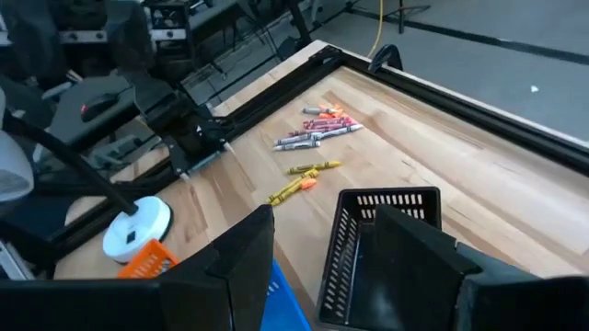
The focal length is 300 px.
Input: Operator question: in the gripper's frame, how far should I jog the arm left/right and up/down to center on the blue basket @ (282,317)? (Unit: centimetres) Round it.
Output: The sideways and vertical offset from the gripper's axis to the blue basket @ (282,317) is 3 centimetres left and 23 centimetres down.
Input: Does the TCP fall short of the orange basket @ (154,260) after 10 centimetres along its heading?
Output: yes
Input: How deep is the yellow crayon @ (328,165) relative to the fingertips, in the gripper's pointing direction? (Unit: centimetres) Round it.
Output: That'd be 35 centimetres.
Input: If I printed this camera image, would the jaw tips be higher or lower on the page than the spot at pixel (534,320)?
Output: In the camera image, the jaw tips appear higher than the spot at pixel (534,320).
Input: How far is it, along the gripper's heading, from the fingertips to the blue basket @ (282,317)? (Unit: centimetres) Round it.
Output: 16 centimetres from the fingertips.
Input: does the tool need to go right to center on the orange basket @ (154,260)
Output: no
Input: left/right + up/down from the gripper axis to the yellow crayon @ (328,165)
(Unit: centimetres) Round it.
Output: The in-plane displacement from the gripper axis to the yellow crayon @ (328,165) amounts to 3 centimetres right and 11 centimetres down.
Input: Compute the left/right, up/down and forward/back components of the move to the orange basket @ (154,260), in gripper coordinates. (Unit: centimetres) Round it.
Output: It's 23 centimetres left, 23 centimetres down and 27 centimetres forward.
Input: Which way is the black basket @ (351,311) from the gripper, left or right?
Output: Hmm, right.
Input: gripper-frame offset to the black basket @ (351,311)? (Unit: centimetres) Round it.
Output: The fingertips will meet the black basket @ (351,311) after a gripper-frame move of 4 centimetres right, 20 centimetres down and 15 centimetres forward.
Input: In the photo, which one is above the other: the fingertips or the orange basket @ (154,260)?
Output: The fingertips appear above the orange basket @ (154,260) in the photo.
